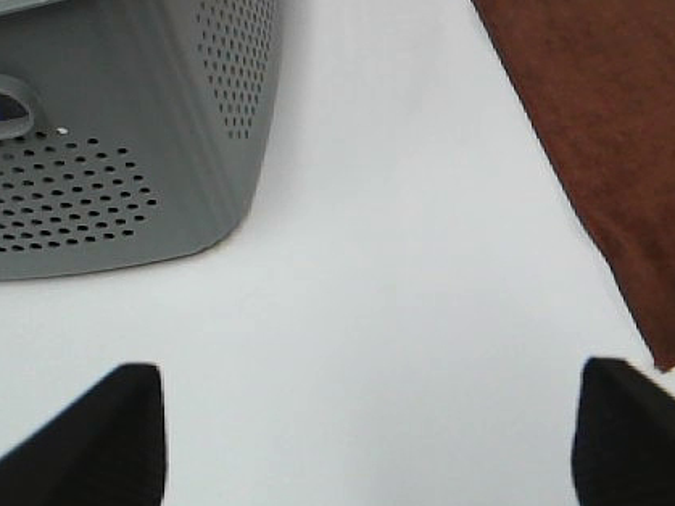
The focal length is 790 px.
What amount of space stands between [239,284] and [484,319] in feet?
0.44

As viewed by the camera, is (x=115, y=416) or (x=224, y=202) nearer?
(x=115, y=416)

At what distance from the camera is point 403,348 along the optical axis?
1.325ft

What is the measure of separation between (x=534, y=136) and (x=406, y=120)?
0.08 m

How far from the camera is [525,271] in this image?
41.9 cm

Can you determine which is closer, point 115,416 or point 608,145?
point 115,416

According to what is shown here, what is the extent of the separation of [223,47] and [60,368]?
0.618 ft

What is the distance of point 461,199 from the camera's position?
455 millimetres

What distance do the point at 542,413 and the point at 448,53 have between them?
10.33 inches

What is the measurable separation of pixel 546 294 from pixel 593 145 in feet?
0.34

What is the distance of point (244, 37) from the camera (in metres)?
0.45

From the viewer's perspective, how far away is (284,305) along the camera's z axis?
1.411 feet

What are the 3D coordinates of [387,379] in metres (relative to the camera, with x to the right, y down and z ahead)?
(0.025, 0.062, 0.395)

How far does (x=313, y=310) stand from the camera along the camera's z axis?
1.396 ft

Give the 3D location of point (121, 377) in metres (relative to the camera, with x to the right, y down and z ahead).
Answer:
(-0.029, 0.017, 0.110)

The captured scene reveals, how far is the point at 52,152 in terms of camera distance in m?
0.36

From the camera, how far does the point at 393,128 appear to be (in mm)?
496

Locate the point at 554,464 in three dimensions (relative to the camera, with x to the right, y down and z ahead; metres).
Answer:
(0.097, 0.094, 0.358)

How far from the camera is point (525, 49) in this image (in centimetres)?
51.0

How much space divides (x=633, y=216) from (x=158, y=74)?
0.26 m

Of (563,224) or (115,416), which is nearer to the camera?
(115,416)
